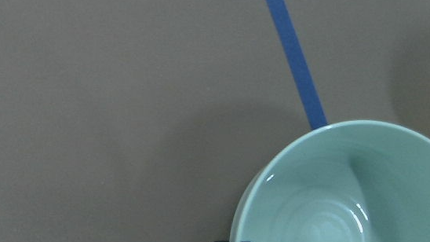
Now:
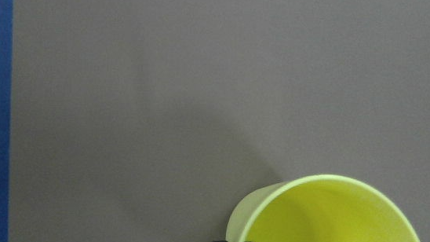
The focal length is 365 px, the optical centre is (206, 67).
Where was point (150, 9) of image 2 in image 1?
out of view
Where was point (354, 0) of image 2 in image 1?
out of view
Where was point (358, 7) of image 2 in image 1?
out of view
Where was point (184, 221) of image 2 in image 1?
out of view
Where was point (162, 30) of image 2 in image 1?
out of view
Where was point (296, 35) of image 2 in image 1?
out of view
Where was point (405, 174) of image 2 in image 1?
out of view
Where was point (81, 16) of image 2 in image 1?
out of view
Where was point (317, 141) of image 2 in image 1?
out of view
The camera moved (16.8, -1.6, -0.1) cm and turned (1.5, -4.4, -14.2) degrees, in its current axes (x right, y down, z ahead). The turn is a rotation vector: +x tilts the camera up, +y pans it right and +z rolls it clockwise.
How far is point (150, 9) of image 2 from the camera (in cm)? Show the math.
Match in image 1: out of view, so can't triangulate
Estimated depth ≈ 23.8 cm
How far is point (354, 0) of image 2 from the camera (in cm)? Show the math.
Match in image 1: out of view, so can't triangulate
Estimated depth ≈ 25.8 cm
